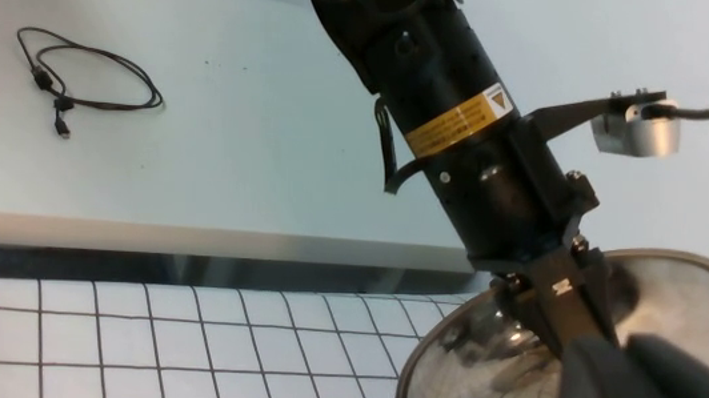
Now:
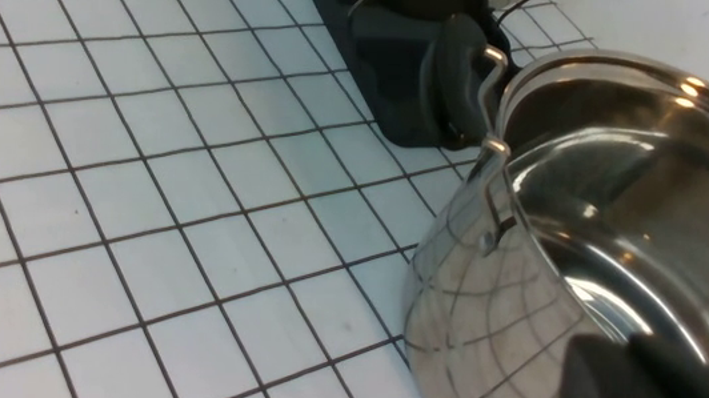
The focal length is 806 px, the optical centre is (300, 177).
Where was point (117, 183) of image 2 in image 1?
out of view
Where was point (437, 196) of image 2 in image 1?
out of view
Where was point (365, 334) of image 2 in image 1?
out of view
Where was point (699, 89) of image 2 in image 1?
out of view
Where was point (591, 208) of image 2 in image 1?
out of view
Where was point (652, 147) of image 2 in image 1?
out of view
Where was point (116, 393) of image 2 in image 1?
out of view
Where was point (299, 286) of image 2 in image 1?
out of view
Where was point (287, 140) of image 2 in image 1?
out of view
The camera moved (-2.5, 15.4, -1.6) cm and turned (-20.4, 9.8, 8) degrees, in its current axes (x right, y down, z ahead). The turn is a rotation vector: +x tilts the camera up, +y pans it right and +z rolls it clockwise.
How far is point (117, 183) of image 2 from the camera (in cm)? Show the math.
Match in image 1: out of view, so can't triangulate
Estimated depth ≈ 44.3 cm
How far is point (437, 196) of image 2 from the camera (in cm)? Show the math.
Match in image 1: out of view, so can't triangulate
Estimated depth ≈ 52.3 cm
